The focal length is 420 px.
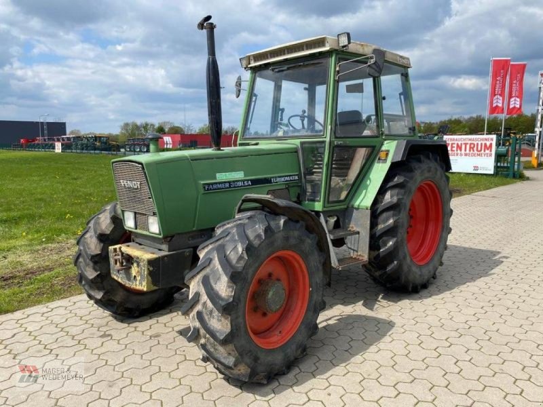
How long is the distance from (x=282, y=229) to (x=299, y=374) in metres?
1.11

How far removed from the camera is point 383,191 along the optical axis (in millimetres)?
4480

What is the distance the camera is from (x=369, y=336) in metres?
3.77

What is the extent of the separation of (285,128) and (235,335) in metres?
2.41

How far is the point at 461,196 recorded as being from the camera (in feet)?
44.5

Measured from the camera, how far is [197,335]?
9.25 ft

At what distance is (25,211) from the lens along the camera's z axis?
364 inches

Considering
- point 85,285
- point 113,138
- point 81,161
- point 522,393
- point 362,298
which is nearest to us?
point 522,393

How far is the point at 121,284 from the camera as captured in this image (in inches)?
158

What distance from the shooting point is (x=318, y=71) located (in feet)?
14.0

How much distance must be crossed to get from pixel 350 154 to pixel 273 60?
50.4 inches

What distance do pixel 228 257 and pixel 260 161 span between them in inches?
51.6

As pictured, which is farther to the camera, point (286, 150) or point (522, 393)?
point (286, 150)

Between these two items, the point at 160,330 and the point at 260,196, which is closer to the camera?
the point at 260,196

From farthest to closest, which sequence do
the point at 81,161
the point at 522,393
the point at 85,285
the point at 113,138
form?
the point at 113,138
the point at 81,161
the point at 85,285
the point at 522,393

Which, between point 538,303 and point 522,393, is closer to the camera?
point 522,393

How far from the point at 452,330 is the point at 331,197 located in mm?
1670

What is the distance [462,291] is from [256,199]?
303cm

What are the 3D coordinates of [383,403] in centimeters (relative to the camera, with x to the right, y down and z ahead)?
(75, 134, 282)

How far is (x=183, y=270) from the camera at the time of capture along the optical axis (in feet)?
11.3

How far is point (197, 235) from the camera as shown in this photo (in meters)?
3.60

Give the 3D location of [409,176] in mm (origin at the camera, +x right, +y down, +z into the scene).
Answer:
(1491, -289, 4551)

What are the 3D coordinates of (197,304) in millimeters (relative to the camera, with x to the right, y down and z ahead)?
(-501, 684, 2840)
